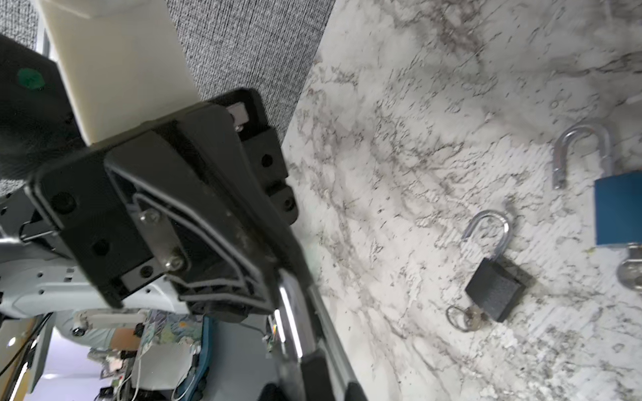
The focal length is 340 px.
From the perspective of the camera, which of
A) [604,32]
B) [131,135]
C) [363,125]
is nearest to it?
[131,135]

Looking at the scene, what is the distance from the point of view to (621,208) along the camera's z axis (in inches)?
6.85

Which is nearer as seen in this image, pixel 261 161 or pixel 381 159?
pixel 261 161

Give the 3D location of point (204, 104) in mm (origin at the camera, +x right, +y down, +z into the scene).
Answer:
(-48, -37, 138)

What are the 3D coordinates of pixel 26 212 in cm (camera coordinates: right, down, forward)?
(-22.8, 0.9, 25.3)

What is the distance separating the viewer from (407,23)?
1.263 feet

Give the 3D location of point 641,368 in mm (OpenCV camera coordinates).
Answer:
(157, 77, 164)

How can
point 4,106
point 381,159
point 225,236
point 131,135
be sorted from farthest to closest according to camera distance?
point 381,159
point 4,106
point 131,135
point 225,236

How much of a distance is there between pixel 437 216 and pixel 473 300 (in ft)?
0.26

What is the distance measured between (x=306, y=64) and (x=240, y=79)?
0.13 meters

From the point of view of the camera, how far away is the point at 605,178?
183mm

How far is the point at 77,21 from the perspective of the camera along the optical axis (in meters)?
0.11

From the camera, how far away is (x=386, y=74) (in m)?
0.40

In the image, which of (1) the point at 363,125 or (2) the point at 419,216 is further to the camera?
(1) the point at 363,125

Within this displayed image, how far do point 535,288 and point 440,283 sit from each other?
2.89 inches

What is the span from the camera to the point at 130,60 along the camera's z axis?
12.6cm

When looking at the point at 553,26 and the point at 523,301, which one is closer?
the point at 523,301

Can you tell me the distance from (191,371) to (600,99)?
90.1cm

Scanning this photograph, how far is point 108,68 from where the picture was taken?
0.12 metres

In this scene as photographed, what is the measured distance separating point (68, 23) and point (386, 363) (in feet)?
1.02

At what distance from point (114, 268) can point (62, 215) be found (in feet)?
0.10

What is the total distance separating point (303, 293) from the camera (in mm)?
86

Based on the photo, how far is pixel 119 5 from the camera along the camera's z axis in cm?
10.5
